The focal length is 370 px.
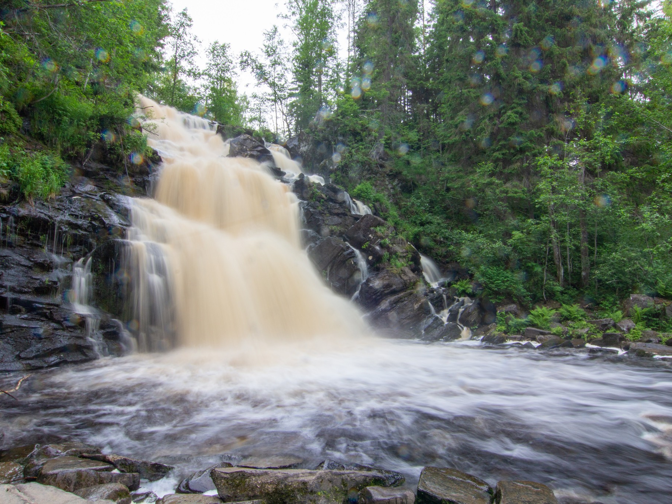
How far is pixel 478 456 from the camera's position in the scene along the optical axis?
14.2ft

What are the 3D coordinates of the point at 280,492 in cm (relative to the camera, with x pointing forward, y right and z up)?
(311, -47, -203)

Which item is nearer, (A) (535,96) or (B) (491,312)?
(B) (491,312)

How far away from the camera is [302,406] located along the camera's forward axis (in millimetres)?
5941

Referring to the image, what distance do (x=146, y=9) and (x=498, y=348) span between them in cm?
2035

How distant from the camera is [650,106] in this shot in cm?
1619

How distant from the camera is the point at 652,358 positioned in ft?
29.4

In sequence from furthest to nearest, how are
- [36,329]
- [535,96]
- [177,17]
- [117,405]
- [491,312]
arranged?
[177,17], [535,96], [491,312], [36,329], [117,405]

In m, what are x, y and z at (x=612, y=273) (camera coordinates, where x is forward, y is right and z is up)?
(13.44, 10.33, -0.81)

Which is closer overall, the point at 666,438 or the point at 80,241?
the point at 666,438

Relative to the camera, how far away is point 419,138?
999 inches

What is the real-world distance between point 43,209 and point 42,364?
13.3 ft

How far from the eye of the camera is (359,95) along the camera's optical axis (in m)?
26.7

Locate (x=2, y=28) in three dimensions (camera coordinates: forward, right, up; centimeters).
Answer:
(1057, -940, 632)

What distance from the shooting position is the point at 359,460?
13.8 feet

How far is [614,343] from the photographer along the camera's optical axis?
10143 millimetres

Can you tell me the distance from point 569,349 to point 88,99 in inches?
694

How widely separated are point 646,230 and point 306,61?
2541cm

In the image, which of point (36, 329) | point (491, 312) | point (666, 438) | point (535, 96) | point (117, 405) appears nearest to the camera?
point (666, 438)

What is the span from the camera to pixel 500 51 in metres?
17.5

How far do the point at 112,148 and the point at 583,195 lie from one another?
17.3 meters

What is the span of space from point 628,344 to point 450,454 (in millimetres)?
8472
